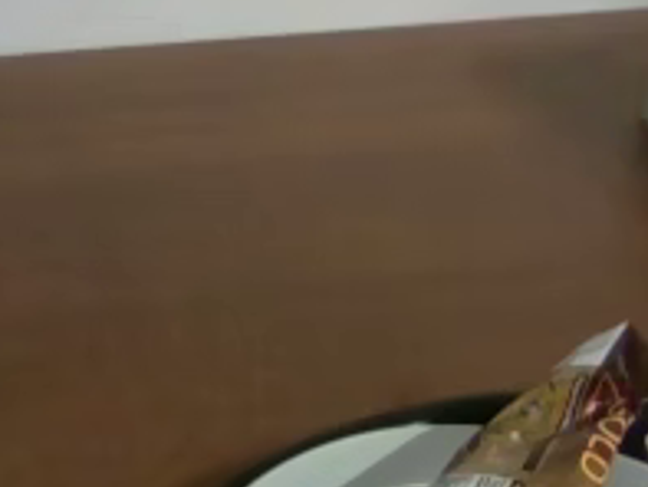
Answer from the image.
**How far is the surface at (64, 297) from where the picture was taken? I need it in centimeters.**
41.7 cm.

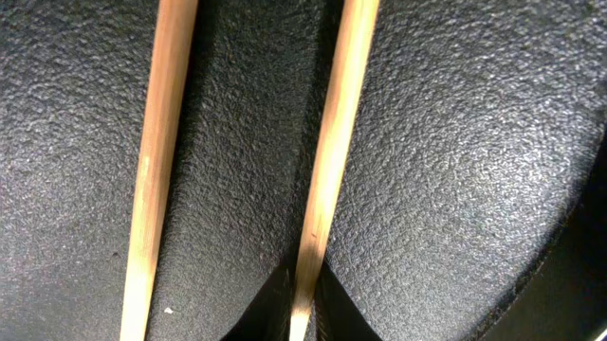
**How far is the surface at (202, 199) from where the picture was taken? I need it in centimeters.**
8.6 cm.

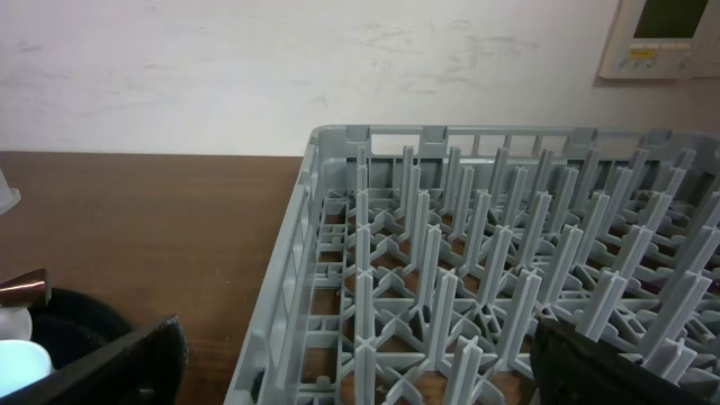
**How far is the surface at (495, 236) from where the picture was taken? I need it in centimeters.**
28.2 cm.

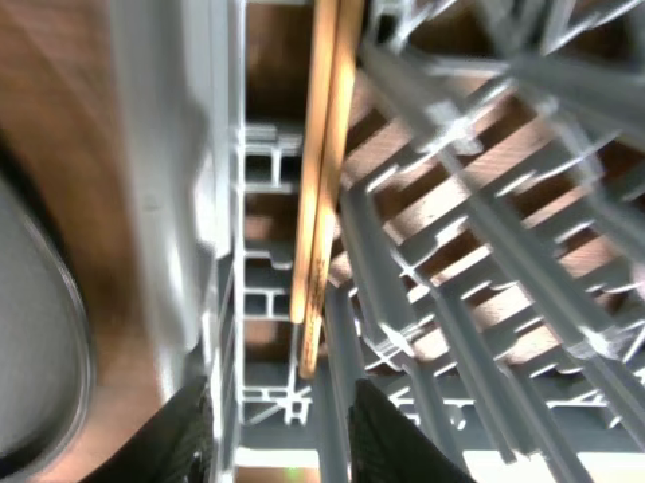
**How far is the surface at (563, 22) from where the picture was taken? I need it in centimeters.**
14.8 cm.

